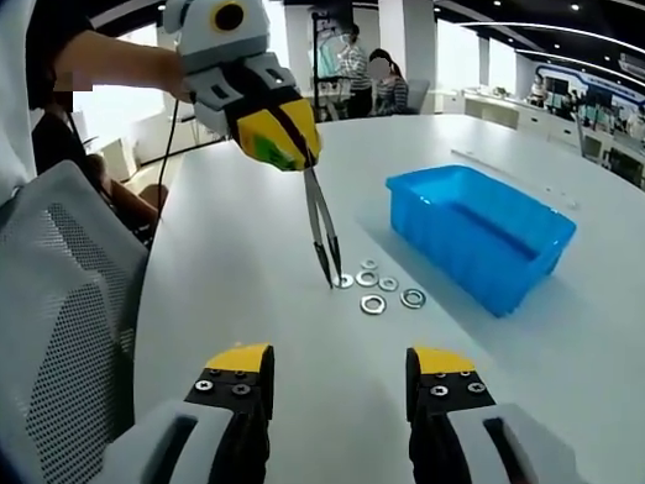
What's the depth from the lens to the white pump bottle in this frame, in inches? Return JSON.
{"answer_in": null}

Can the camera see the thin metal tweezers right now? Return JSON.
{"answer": true}

